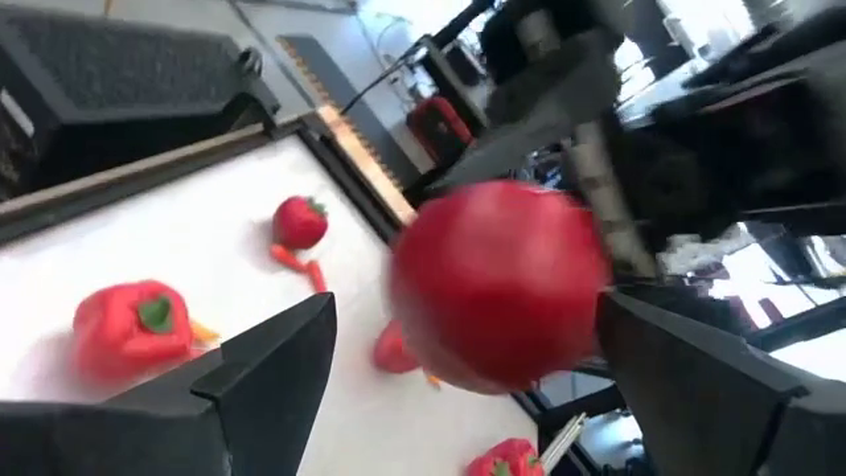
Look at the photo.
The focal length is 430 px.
Fingertips to the red pepper at pixel x=134, y=336, what's the distance?
=> 28.9cm
Could you tell me how far to the left or right the red tomato at pixel x=497, y=279 is from the fingers?
=> 0.8cm right
